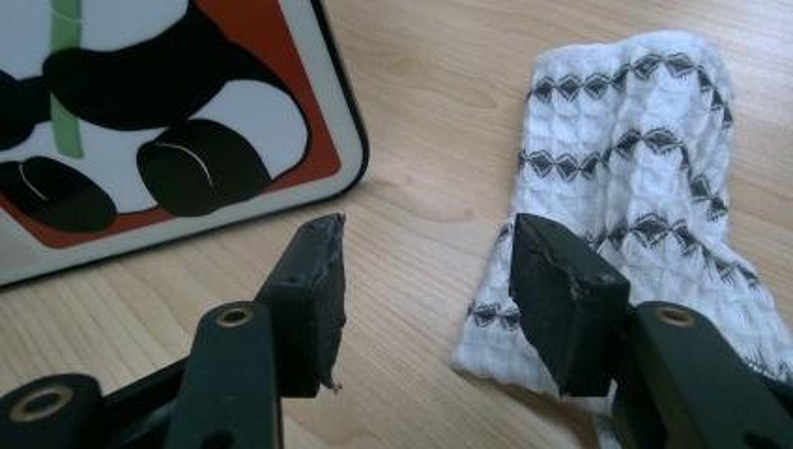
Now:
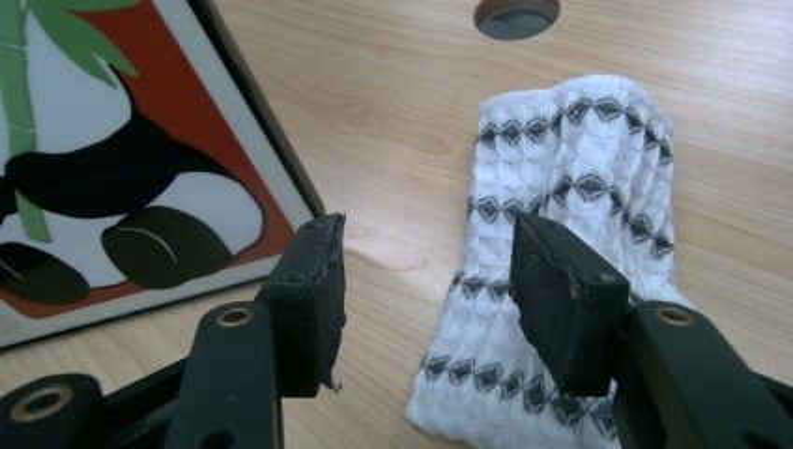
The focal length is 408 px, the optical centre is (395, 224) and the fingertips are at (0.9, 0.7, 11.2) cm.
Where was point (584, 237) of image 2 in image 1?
[654, 188]
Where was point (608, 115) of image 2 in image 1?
[680, 71]
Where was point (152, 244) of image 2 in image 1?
[190, 164]
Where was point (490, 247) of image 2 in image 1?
[541, 201]
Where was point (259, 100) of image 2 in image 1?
[323, 1]
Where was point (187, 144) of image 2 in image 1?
[242, 47]
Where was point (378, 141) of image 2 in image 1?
[420, 91]
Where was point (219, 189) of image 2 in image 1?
[268, 102]
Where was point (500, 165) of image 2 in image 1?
[554, 119]
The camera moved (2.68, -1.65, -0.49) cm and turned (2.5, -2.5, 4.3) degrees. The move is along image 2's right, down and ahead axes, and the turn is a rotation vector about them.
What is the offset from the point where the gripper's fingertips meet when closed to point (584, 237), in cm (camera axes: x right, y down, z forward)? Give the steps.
Match in image 1: (654, 188)
Lens distortion: small
With the camera's turn undone = (654, 188) rotated by (-2.5, 2.5, -4.3) degrees = (676, 185)
Shift in x = 676 - 584 = 92 px
Pixels from centre = 676 - 395 = 281 px
Depth = (focal length * move right - pixels from centre * move ahead) / shift = (408 * 2.68 - 281 * (-0.49)) / 92 = (1093.44 - (-137.69)) / 92 = 1231.13 / 92 = 13.4 cm
Right of the camera = (x - centre x) * depth / focal length = (584 - 395) * 13.4 / 408 = 6.2 cm
Down from the camera = (y - centre y) * depth / focal length = (237 - 224) * 13.4 / 408 = 0.4 cm
Offset = (right, down, depth) - fingertips = (6.2, 0.4, 13.4) - (0.9, 0.7, 11.2) = (5.3, -0.3, 2.2) cm
Is that point where the fingertips would close? no
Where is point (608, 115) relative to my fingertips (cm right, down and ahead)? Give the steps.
Match in image 1: (680, 71)
Lens distortion: small
With the camera's turn undone = (680, 71) rotated by (-2.5, 2.5, -4.3) degrees = (690, 65)
Shift in x = 690 - 608 = 82 px
Pixels from centre = 690 - 395 = 295 px
Depth = (focal length * move right - pixels from centre * move ahead) / shift = (408 * 2.68 - 295 * (-0.49)) / 82 = (1093.44 - (-144.55)) / 82 = 1237.99 / 82 = 15.1 cm
Right of the camera = (x - centre x) * depth / focal length = (608 - 395) * 15.1 / 408 = 7.9 cm
Down from the camera = (y - centre y) * depth / focal length = (115 - 224) * 15.1 / 408 = -4.0 cm
Offset = (right, down, depth) - fingertips = (7.9, -4.0, 15.1) - (0.9, 0.7, 11.2) = (7.0, -4.7, 3.9) cm
Is that point where the fingertips would close? no
